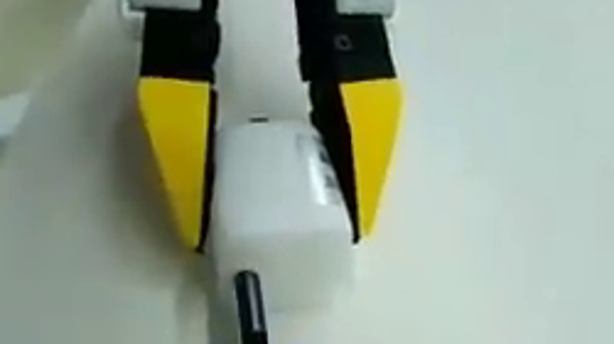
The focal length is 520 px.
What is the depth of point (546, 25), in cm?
32.1
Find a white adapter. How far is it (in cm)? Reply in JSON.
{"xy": [281, 227], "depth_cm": 13.4}
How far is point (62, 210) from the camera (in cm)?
17.7
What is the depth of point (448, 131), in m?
0.218
